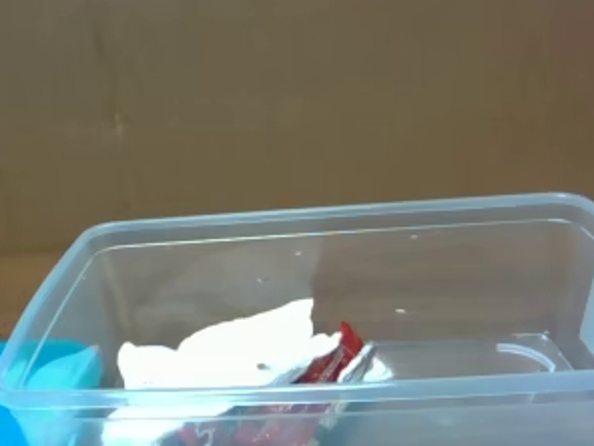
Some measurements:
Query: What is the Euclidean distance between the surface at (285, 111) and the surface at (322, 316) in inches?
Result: Close to 8.6 inches.
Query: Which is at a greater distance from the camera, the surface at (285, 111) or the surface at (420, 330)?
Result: the surface at (285, 111)
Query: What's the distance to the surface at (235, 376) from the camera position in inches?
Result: It's 15.0 inches away.
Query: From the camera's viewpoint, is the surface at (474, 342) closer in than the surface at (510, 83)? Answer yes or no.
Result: Yes.
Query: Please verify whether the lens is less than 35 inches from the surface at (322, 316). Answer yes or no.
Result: Yes.
